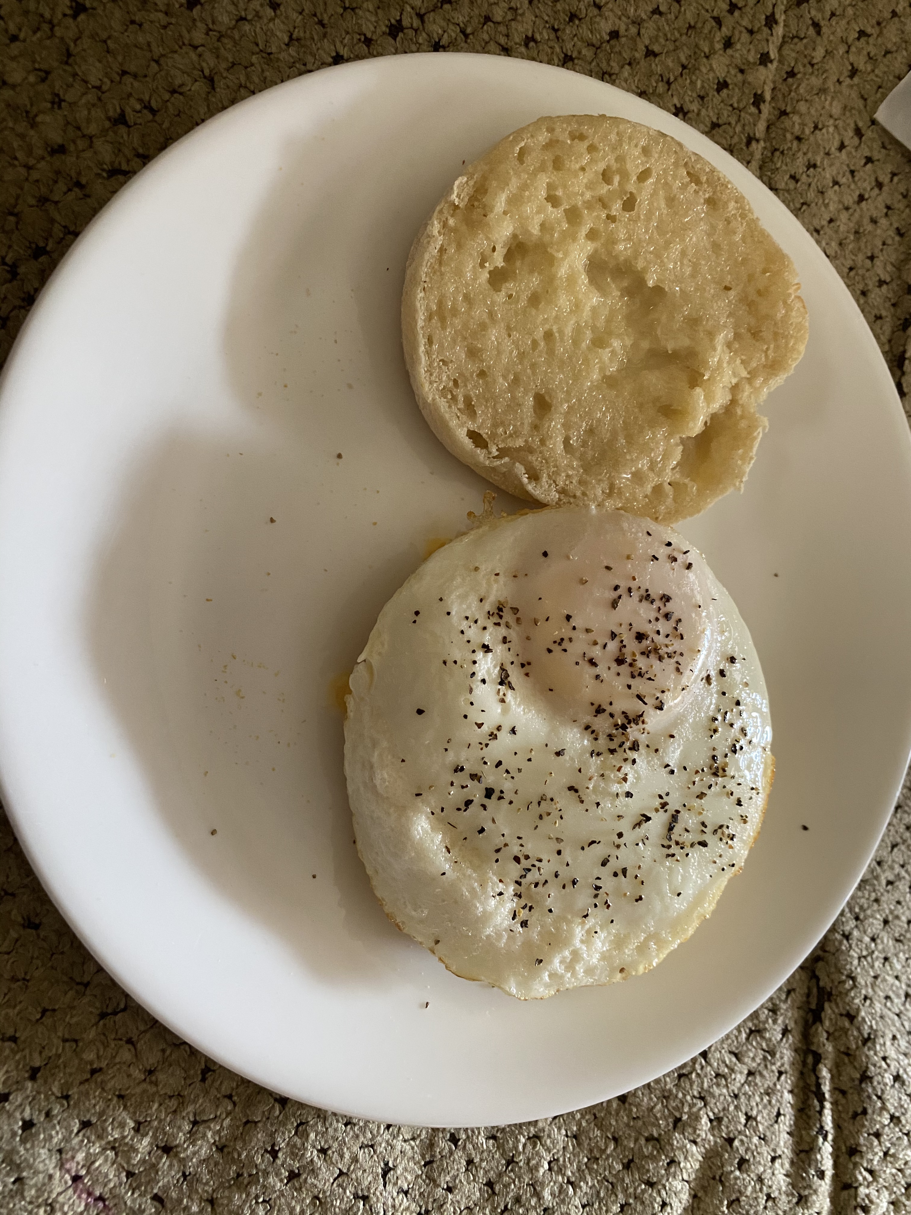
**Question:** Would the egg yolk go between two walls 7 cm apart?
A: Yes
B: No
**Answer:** A

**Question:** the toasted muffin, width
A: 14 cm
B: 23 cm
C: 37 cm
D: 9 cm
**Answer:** D

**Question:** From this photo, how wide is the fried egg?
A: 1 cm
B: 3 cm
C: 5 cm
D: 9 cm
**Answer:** D

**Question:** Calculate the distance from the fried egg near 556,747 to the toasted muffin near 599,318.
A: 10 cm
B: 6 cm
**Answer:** A

